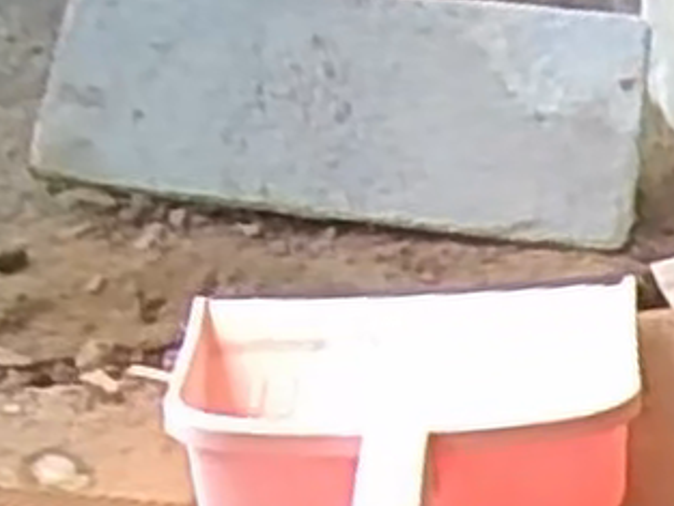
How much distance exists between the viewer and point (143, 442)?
0.782 meters

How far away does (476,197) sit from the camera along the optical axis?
87.8 centimetres

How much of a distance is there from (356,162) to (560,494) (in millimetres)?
299

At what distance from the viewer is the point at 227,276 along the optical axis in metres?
0.883

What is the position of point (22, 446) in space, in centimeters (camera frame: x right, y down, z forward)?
(-14.7, 9.1, 79.2)

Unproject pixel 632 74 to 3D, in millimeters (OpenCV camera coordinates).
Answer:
(161, -98, 892)

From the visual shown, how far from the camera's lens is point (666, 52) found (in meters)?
0.971

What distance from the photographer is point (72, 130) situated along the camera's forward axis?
947 millimetres

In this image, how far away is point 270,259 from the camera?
891 mm

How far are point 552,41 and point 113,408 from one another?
30.7 cm

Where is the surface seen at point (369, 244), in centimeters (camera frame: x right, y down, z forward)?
(1.7, -0.5, 88.5)

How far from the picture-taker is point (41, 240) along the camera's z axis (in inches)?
36.56

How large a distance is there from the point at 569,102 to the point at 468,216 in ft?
0.277

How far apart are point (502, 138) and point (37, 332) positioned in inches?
10.33

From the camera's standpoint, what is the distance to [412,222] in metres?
0.890

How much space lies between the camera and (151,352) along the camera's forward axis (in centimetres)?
84.6

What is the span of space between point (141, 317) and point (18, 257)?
3.47 inches

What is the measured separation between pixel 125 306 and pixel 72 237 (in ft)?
0.244
